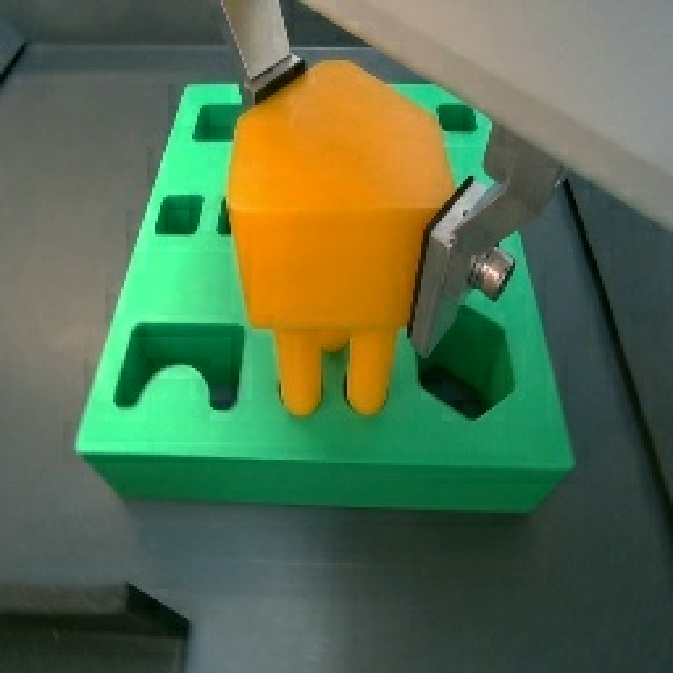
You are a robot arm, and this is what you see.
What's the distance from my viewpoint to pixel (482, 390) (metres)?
Depth: 0.246 m.
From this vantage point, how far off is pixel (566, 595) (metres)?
I'd say 0.204 m.
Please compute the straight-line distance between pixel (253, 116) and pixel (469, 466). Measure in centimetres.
My estimate is 14.1 cm.
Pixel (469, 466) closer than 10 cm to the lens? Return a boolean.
False
